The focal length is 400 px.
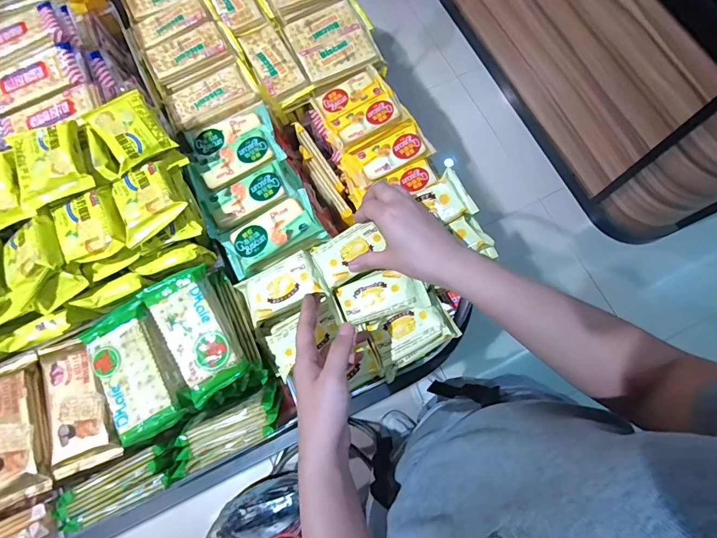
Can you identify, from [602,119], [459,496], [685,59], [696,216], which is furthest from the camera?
[696,216]

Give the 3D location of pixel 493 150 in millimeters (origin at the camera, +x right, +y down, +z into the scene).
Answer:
(529, -467, 1542)

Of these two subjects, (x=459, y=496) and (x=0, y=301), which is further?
(x=0, y=301)

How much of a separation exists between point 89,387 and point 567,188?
1577mm

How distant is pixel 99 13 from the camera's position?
0.546 m

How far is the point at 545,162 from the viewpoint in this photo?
1.548 m

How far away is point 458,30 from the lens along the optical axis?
173.0 cm

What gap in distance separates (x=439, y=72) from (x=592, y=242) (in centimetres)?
91.4

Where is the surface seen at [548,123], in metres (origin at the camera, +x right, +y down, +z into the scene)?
(0.712, -0.545, 1.462)

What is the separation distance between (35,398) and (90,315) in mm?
97

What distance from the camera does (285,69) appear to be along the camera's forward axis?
55.6cm

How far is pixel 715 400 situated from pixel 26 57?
723mm

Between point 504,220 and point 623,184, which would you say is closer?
point 623,184

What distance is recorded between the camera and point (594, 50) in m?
1.113

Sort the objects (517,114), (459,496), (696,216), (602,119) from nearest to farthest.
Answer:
(459,496), (602,119), (696,216), (517,114)

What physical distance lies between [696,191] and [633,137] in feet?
0.758

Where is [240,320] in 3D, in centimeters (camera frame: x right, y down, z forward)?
(-13.3, 5.7, 46.7)

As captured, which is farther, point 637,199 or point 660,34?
point 637,199

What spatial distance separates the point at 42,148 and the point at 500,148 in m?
1.478

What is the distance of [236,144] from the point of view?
0.494 metres

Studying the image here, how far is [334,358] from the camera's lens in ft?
1.187

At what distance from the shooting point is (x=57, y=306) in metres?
0.422

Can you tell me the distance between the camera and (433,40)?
169.7 centimetres
